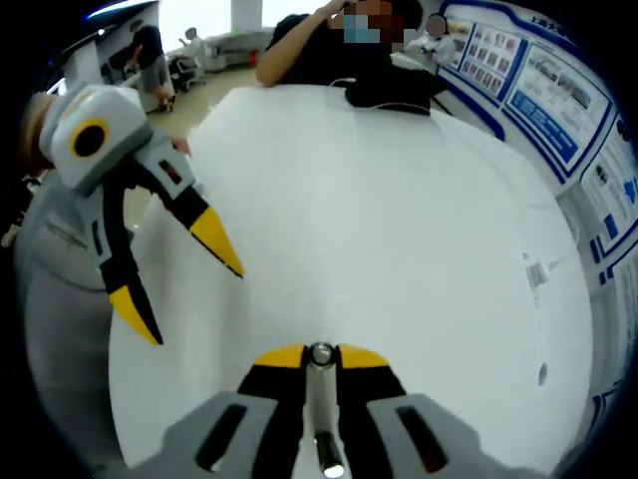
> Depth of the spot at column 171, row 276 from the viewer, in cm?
Around 17.3 cm.
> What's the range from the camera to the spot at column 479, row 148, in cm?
39.3 cm or so.
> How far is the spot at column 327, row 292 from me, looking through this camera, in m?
Roughly 0.184 m.
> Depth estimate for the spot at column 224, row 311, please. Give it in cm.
Approximately 16.5 cm.
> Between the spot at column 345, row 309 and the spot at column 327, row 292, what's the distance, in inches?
approx 0.9 in
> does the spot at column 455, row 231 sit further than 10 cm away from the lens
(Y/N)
Y
